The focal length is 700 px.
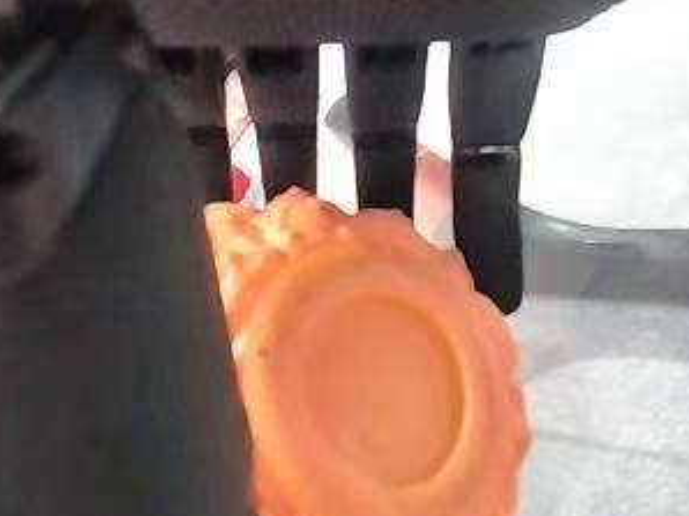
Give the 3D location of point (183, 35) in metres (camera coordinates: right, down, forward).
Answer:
(-0.017, -0.024, 0.074)

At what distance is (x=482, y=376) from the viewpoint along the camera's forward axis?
11.2 centimetres

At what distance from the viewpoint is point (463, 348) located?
0.11 metres

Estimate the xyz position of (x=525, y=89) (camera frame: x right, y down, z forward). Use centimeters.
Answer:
(3.2, -3.1, 12.7)

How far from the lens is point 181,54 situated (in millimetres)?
102

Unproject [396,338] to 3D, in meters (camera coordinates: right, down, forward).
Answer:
(0.008, 0.012, 0.106)

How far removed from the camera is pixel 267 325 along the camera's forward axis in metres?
0.10

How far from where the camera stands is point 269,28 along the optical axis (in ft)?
0.25

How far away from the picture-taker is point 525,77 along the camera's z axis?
125 millimetres

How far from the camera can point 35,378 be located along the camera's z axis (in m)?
0.05

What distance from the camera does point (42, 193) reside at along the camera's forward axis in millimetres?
45

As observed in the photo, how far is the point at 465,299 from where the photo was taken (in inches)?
4.44
